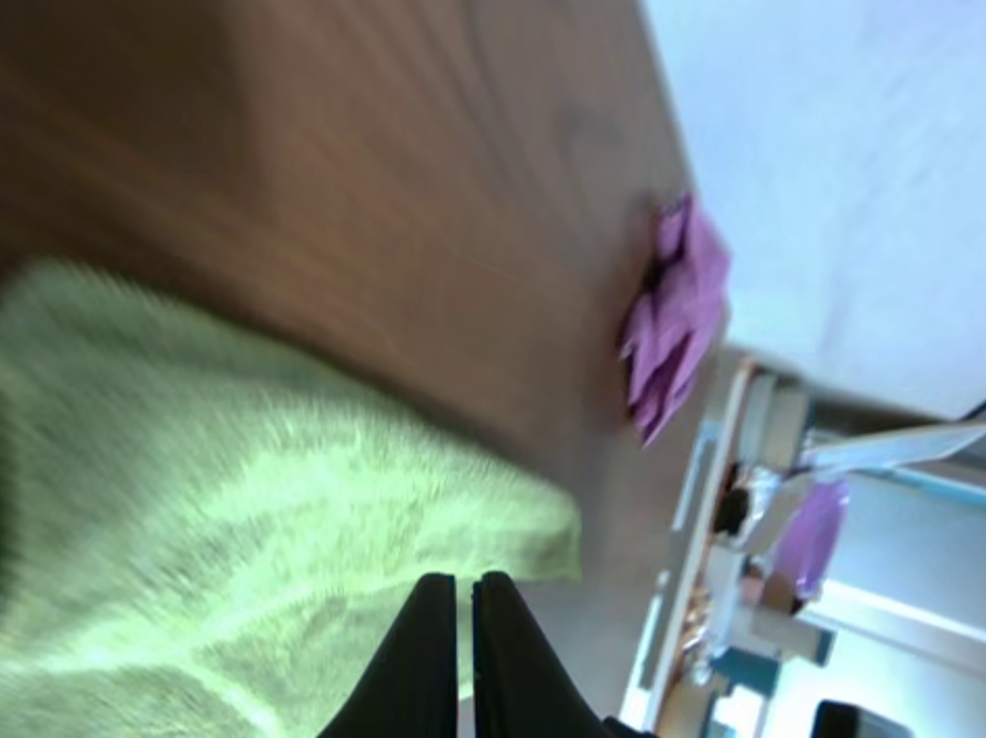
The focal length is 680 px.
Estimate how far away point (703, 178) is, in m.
0.626
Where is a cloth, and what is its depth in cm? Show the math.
Pixel: (672, 322)
Edges: (640, 433), (704, 214)
Apparent span = √((704 - 640)² + (433 - 214)²) = 228 px
Physical span ≈ 17.7 cm
Distance = focal length · physical span / apparent span = 680 · 17.7 / 228 = 52.8 cm
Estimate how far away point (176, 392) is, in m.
0.146
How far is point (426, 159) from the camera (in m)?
0.230
